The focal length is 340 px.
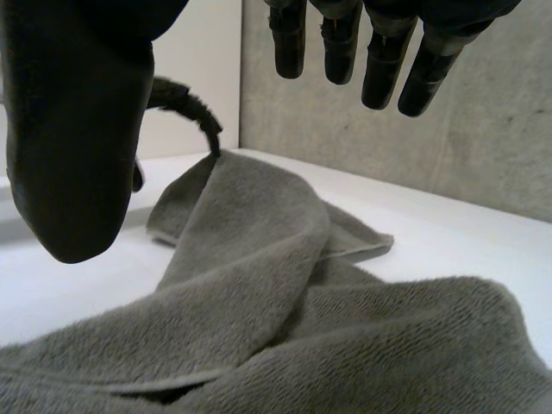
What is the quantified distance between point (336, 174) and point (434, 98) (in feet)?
0.807

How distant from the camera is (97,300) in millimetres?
280

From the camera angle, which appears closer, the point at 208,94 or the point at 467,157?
the point at 467,157

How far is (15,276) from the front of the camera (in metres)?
0.307

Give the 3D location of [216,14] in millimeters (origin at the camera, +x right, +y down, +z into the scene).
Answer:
(-140, -475, 844)

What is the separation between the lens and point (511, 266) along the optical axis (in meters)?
0.385

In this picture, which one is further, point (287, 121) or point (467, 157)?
point (287, 121)

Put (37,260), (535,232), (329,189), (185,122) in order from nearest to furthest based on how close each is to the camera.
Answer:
(37,260) < (535,232) < (329,189) < (185,122)

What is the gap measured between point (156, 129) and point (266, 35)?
375 mm

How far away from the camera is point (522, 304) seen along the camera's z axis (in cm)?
31.3

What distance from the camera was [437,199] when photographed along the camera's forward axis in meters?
0.626

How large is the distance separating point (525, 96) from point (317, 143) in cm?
42.0

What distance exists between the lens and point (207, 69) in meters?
0.868

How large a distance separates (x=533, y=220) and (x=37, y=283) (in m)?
0.678

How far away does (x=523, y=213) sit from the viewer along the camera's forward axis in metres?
0.559

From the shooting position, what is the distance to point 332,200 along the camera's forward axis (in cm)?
58.0

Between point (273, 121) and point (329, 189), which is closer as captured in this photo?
point (329, 189)

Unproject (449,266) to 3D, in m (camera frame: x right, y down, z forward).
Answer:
(0.196, 0.070, 0.375)

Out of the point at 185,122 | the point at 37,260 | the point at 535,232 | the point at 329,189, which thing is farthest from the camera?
the point at 185,122

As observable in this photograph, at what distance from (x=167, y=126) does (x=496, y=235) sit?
71.3 cm

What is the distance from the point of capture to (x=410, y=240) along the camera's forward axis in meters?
0.440

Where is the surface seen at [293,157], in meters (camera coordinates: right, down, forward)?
(0.054, -0.123, 0.897)

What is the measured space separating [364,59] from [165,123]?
478mm
